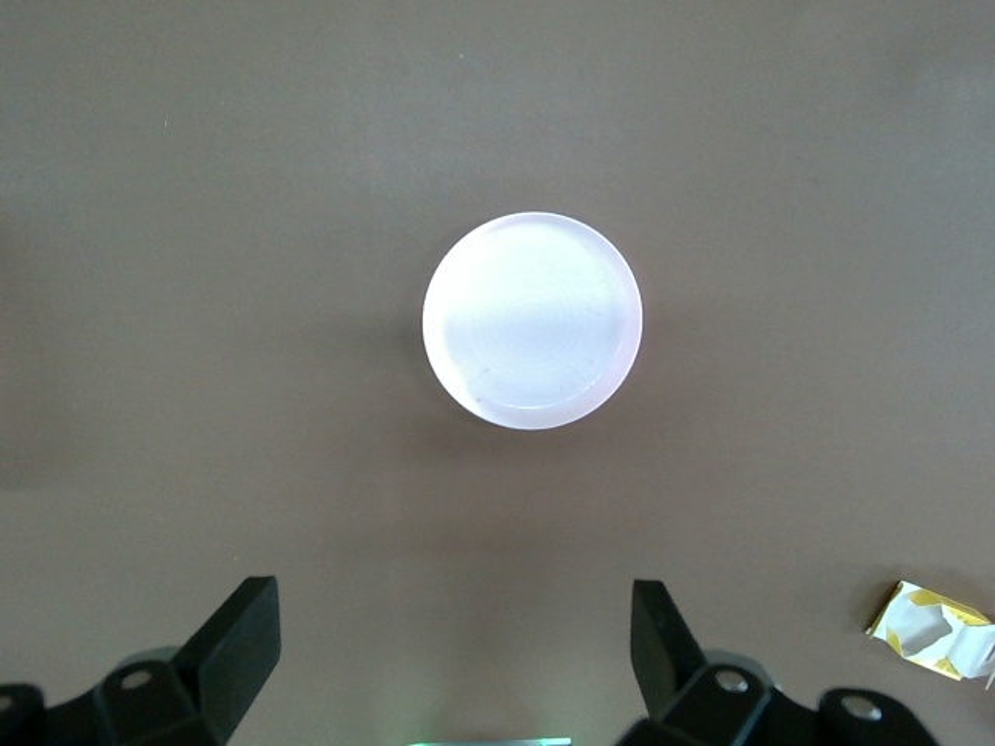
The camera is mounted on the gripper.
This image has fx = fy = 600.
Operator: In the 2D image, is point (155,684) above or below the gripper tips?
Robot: below
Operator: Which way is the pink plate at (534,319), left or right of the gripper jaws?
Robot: right
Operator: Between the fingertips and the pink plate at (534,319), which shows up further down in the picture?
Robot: the fingertips
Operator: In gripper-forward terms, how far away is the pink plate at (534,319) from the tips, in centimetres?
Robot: 37 cm
